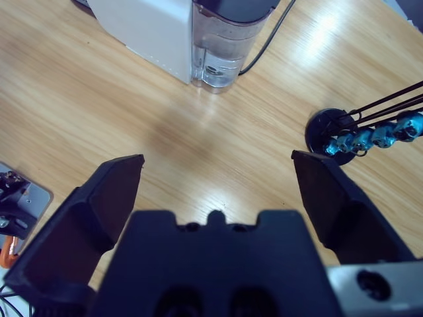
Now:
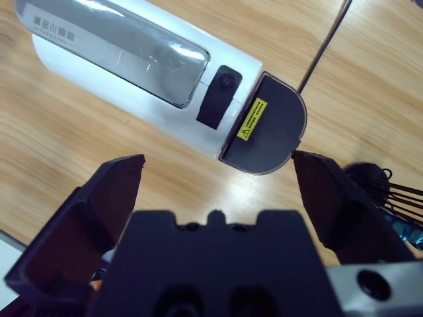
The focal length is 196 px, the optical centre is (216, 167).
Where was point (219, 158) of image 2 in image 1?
[196, 3]
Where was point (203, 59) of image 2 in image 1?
out of view
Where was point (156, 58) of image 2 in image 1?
out of view
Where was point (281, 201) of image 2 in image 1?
[257, 144]
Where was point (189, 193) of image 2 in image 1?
[154, 128]
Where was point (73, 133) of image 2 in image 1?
[23, 49]
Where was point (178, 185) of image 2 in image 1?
[142, 118]
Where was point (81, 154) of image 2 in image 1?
[27, 73]
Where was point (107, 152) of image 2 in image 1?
[59, 72]
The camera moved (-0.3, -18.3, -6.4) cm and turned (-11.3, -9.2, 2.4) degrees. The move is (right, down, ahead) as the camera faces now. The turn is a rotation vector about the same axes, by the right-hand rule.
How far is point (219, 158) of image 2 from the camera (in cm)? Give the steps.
Same point in image 1: (196, 3)
Lens distortion: small
Corrected for the turn = (196, 3) rotated by (11.3, 9.2, -2.4) degrees = (217, -75)
Parallax in y = -75 - 158 = -233 px
Pixels from centre = -75 - 167 = -242 px
Depth = (focal length * move down - pixels from centre * move ahead) / parallax = (196 * (-18.3) - (-242) * (-6.4)) / (-233) = (-3586.8 - 1548.8) / (-233) = -5135.6 / (-233) = 22.0 cm
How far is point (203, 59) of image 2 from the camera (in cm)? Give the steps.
Same point in image 1: out of view, so can't triangulate
Depth ≈ 15.4 cm
